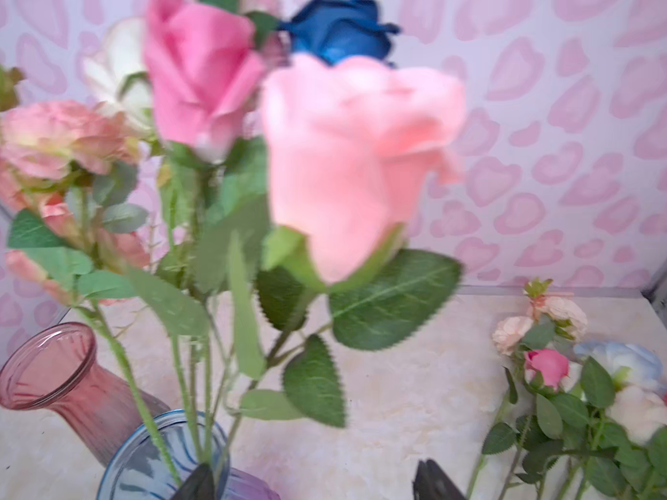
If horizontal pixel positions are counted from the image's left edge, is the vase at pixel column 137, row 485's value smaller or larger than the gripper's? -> smaller
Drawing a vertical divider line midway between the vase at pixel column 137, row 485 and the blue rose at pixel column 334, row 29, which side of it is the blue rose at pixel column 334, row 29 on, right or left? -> right
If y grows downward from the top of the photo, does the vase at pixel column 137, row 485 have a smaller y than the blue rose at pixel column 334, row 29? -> no
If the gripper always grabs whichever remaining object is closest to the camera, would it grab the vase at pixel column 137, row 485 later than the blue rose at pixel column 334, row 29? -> yes
